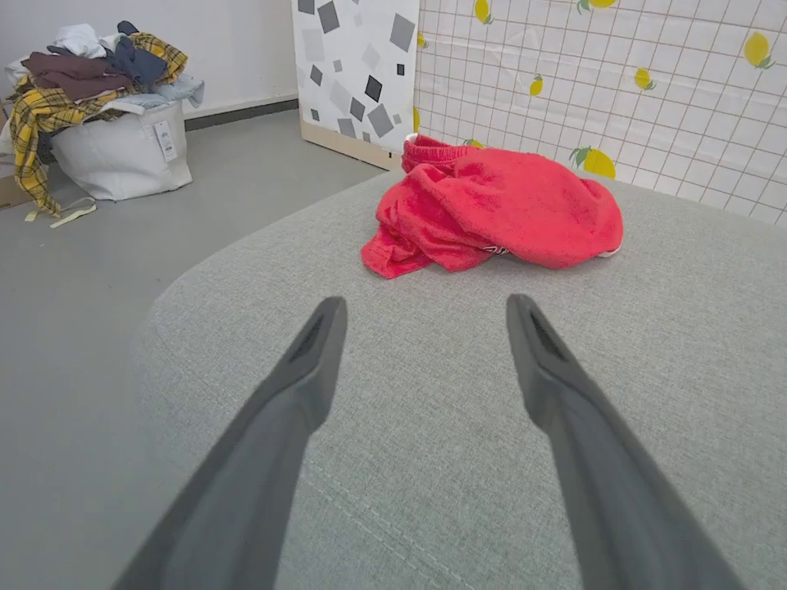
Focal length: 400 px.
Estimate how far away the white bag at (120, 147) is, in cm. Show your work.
True size ≈ 20.6 cm
Edge pixels: (115, 118), (130, 198)
Apparent size = √((130 - 115)² + (198 - 118)²) = 81 px
Distance = focal length · true size / apparent size = 400 · 20.6 / 81 = 101.7 cm
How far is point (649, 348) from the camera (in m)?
0.255
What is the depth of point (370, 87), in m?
1.192
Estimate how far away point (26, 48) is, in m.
1.054
